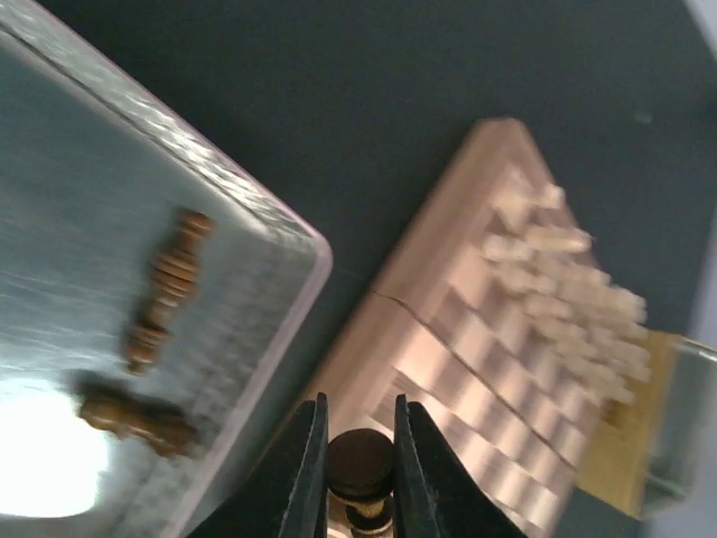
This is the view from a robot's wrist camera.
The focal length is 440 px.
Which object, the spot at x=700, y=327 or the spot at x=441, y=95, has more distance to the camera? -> spot at x=700, y=327
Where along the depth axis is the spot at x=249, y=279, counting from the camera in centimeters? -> 20.6
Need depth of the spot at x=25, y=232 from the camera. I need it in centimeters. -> 15.4
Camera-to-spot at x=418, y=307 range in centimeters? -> 24.4
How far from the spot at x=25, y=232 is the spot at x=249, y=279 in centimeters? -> 8.6
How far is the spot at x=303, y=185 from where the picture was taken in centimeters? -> 21.9
